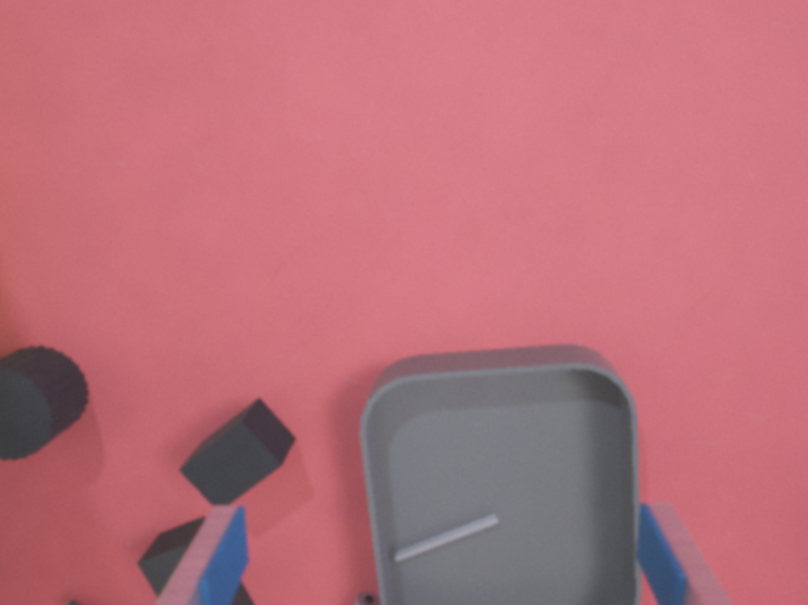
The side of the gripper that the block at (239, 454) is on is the left.
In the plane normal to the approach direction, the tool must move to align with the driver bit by 0.1 inches to the right and 3.5 inches down.
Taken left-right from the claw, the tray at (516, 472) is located 1.1 inches to the right.
